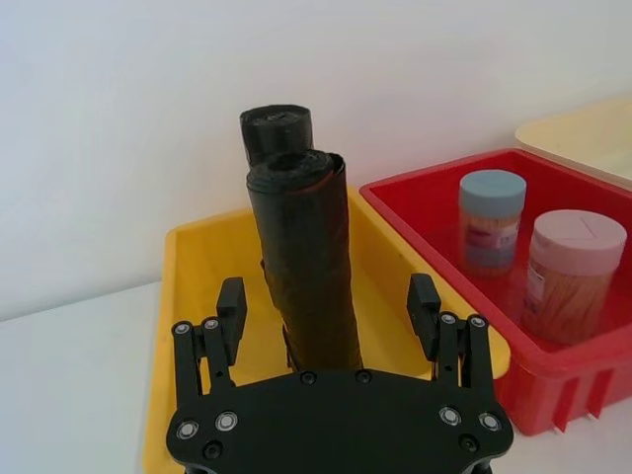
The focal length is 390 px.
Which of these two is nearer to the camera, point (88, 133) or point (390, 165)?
point (88, 133)

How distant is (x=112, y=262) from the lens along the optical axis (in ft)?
1.285

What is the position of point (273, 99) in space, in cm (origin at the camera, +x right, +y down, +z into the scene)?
(-3.7, -12.4, 34.6)

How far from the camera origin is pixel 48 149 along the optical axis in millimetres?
313

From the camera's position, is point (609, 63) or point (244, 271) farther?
point (609, 63)

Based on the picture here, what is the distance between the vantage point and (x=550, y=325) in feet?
0.877

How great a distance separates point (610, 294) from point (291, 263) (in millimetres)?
269

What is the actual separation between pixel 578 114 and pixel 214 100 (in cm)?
40.6

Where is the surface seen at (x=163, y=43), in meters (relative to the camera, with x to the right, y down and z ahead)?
(-0.117, -0.151, 0.298)

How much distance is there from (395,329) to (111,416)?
223mm

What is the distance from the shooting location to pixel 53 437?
0.891ft

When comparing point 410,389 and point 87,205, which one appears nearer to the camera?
point 410,389

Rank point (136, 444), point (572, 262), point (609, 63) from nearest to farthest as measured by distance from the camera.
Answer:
point (572, 262), point (136, 444), point (609, 63)

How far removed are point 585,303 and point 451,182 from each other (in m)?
0.176

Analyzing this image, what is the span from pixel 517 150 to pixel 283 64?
0.831ft

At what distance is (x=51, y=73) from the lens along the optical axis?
286mm

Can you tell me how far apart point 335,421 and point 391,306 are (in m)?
0.221

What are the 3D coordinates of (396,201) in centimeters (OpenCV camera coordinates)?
(8.0, -3.6, 38.4)

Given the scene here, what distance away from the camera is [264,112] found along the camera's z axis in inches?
10.92

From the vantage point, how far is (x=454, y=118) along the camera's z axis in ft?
1.364

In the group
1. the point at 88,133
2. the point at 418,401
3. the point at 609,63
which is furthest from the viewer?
the point at 609,63

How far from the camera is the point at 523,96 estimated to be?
0.431m

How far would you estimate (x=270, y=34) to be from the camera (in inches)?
12.62
